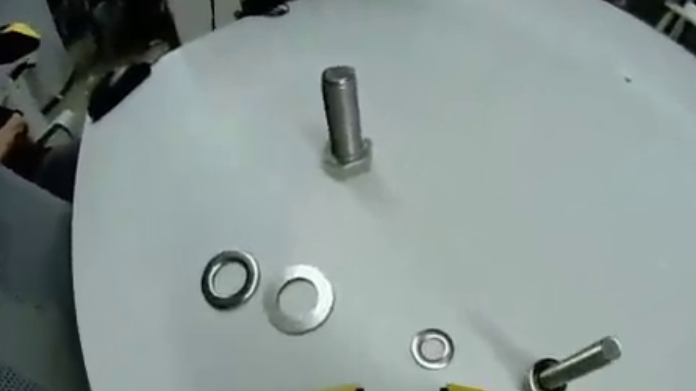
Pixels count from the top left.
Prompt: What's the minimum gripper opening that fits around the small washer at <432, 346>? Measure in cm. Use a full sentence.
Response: The small washer at <432, 346> measures 2.0 centimeters across.

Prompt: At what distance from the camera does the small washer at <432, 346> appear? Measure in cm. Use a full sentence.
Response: In camera coordinates, the small washer at <432, 346> has a depth of 14.7 centimeters.

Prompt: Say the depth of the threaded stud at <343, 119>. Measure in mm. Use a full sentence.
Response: From where the picture was taken, the threaded stud at <343, 119> is about 173 millimeters away.

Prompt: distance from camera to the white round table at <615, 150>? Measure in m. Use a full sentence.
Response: The camera is separated from the white round table at <615, 150> by 0.224 meters.

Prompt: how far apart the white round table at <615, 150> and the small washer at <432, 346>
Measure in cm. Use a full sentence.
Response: The real-world distance between the white round table at <615, 150> and the small washer at <432, 346> is approximately 22.5 centimeters.

